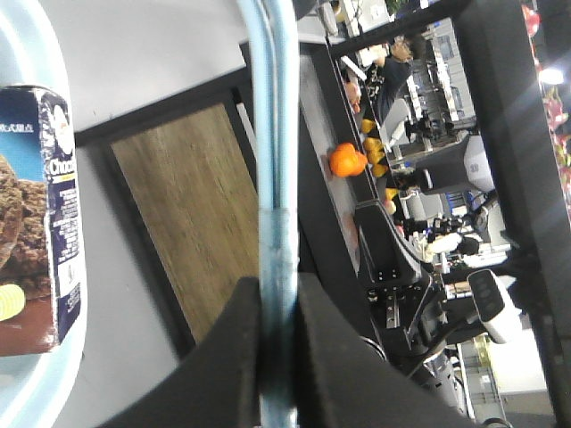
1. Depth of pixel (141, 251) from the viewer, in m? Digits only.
1.52
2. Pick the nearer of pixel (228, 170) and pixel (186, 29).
pixel (228, 170)
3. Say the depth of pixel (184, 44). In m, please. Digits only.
2.20
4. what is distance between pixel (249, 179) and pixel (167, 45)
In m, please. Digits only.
1.14
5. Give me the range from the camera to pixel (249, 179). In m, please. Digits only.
1.22
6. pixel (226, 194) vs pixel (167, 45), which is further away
pixel (167, 45)
